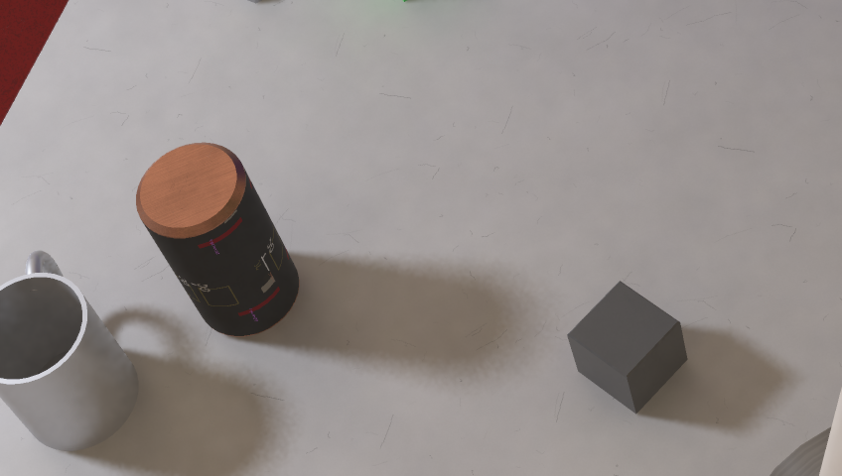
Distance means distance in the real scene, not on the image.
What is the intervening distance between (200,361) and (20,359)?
0.110 m

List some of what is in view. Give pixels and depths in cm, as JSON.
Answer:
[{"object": "can", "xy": [217, 238], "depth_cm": 103.7}, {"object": "block", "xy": [628, 346], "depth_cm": 101.3}]

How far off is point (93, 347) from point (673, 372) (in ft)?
1.102

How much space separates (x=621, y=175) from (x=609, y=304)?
0.128 meters

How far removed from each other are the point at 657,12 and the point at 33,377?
466mm

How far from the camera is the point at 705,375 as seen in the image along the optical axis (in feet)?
3.425

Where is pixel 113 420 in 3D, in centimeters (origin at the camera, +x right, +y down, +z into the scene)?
(-18.6, 11.1, 110.2)

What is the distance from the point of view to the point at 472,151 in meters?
1.166

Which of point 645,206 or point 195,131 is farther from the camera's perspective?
point 195,131

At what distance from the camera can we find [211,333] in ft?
3.719

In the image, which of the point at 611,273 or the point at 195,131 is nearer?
the point at 611,273

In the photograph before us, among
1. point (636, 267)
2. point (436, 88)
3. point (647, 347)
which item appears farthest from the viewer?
point (436, 88)

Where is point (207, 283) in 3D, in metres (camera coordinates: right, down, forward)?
(-0.126, 0.027, 1.071)

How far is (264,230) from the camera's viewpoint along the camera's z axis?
1.071 metres

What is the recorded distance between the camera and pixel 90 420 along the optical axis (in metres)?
1.088

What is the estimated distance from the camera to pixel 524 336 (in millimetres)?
1084

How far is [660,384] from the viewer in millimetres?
1042

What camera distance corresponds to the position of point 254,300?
3.590 ft
